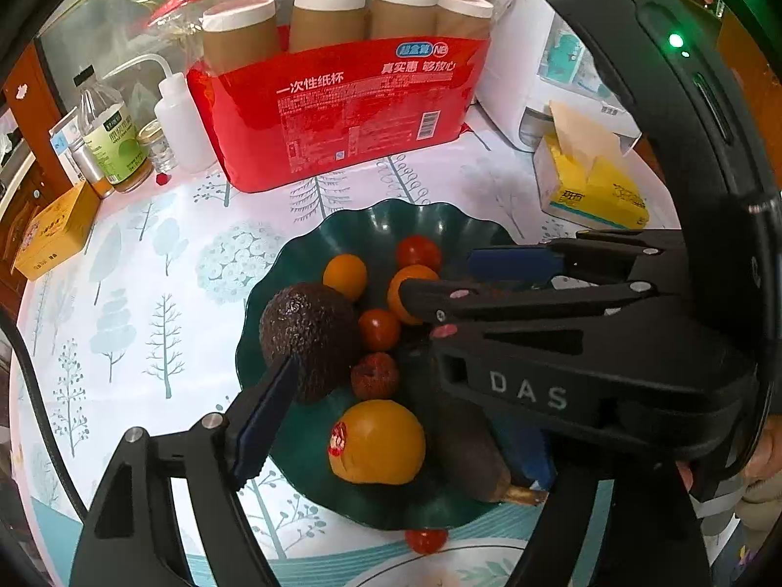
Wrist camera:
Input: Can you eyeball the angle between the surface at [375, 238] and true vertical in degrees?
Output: 65
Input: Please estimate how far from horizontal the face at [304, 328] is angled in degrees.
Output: 17
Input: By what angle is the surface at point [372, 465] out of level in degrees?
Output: 23
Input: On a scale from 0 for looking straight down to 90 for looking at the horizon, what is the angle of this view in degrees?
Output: 27
